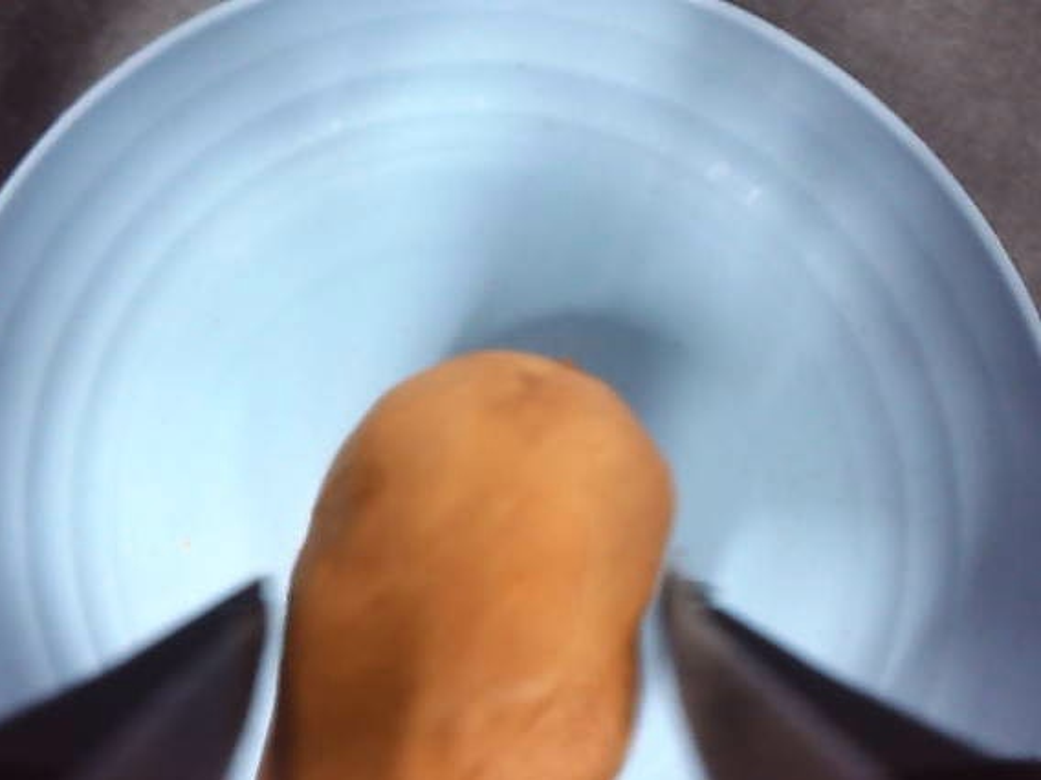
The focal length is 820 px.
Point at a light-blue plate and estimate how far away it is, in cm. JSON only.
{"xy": [317, 196], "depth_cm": 15.4}
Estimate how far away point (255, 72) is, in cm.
14.2
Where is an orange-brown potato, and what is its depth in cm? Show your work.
Location: (477, 568)
Edges: (292, 594), (637, 661)
Apparent size = sqrt((637 - 292)^2 + (661 - 594)^2) = 351 px
Real size ≈ 4.6 cm
Depth = focal length * real size / apparent size = 820 * 4.6 / 351 = 10.7 cm
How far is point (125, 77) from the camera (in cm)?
13.9
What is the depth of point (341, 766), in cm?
9.7
